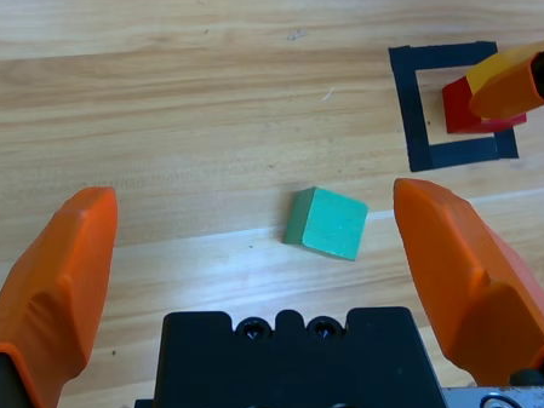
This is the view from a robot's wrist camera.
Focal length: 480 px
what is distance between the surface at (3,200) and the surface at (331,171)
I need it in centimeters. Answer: 23.5 cm.
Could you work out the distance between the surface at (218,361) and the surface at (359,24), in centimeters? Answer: 36.4 cm.
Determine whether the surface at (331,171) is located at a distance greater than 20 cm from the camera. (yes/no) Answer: Yes.
